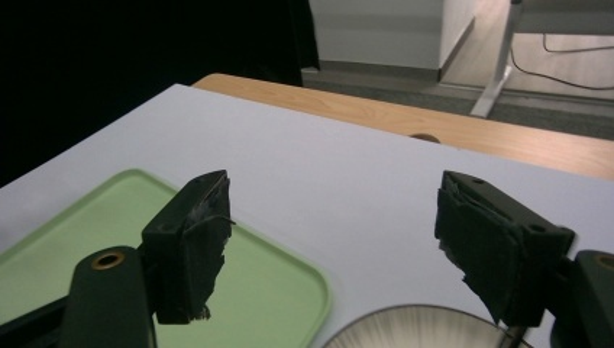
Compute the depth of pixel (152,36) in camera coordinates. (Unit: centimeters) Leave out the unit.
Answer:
102.4
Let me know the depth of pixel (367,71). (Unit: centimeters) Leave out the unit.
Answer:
192.0
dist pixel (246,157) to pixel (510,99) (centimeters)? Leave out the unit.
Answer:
152.8
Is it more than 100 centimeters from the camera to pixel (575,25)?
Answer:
yes
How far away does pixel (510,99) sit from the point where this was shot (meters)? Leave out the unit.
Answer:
1.497
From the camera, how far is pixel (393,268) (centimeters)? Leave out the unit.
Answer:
28.6
